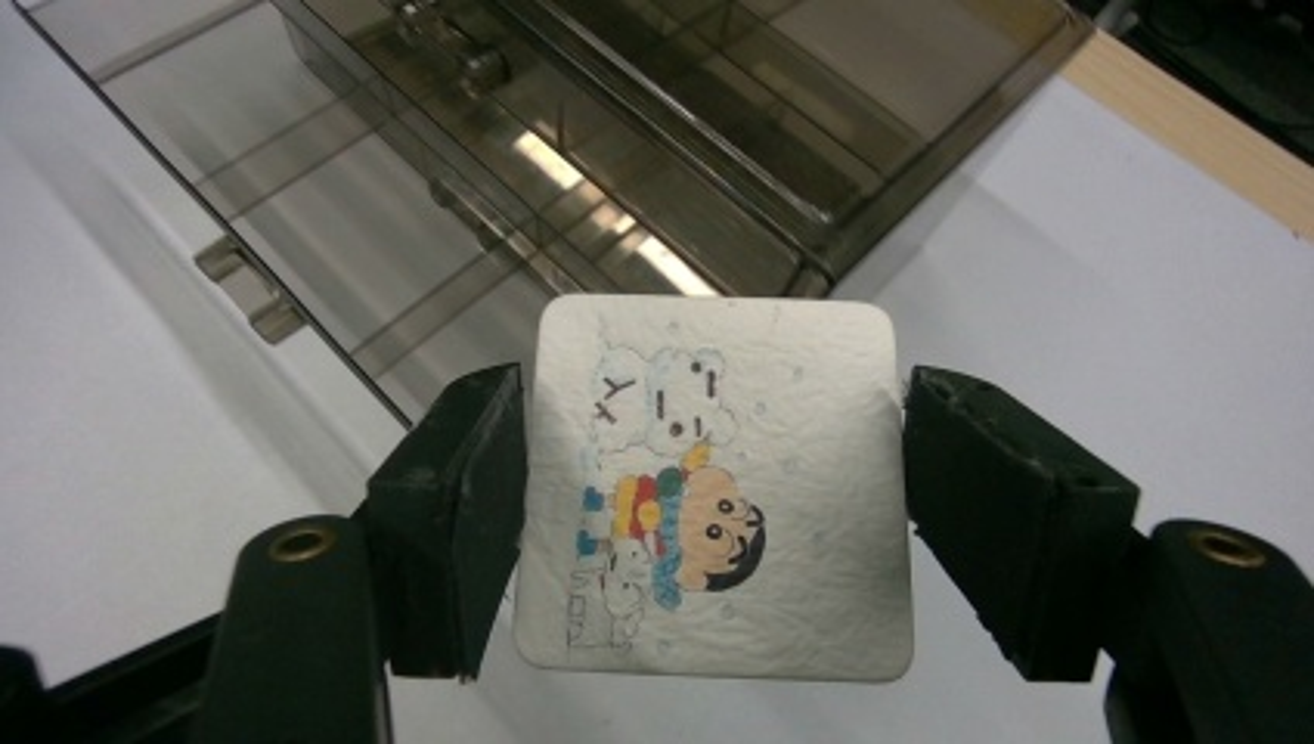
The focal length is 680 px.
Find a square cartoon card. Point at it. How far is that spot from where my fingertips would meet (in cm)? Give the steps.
Where the fingertips would meet: pixel (709, 410), depth ≈ 11.2 cm
Square cartoon card: pixel (714, 544), depth ≈ 8.5 cm
Forward = object depth - fingertip depth = 8.5 - 11.2 = -2.7 cm
Right of the fingertips ≈ -0.1 cm
Down from the fingertips ≈ 1.5 cm
Distance = sqrt(forward^2 + right^2 + down^2) = sqrt((-2.7)^2 + (-0.1)^2 + 1.5^2) = 3.1 cm
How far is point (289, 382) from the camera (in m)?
0.215
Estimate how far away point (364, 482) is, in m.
0.204
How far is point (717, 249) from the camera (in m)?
0.153
